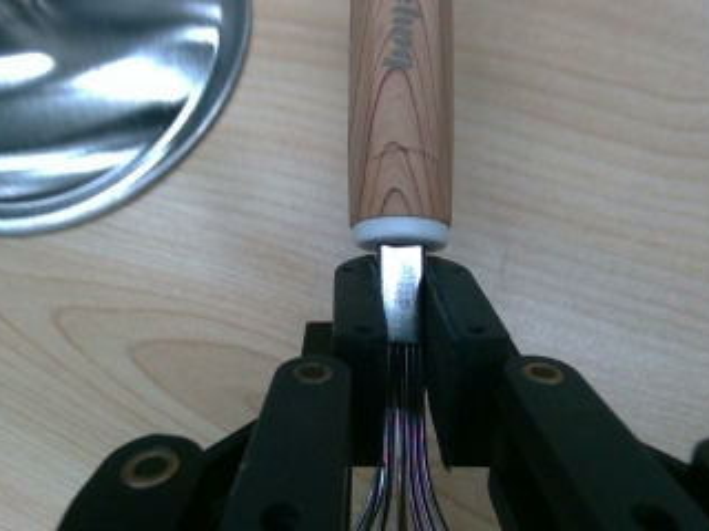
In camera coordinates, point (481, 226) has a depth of 5.5 inches.
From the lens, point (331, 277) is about 5.5 inches away.
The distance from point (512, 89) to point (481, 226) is 1.8 inches.
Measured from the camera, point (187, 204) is 5.9 inches away.
